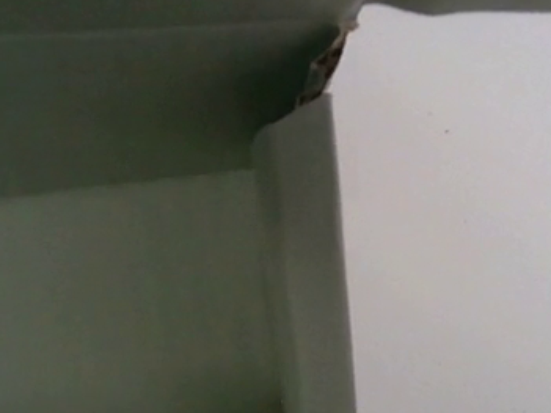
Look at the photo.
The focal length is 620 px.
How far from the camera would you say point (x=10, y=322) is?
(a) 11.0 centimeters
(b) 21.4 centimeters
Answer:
(a)
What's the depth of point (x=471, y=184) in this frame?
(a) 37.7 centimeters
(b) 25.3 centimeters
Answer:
(b)
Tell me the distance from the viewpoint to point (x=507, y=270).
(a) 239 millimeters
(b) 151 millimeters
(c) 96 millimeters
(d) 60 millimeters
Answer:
(a)
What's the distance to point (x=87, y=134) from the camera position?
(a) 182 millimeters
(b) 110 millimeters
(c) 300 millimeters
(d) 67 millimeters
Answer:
(b)
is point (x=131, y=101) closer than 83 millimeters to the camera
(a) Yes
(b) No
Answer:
(b)
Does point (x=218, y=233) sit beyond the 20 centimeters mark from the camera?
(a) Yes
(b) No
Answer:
(b)
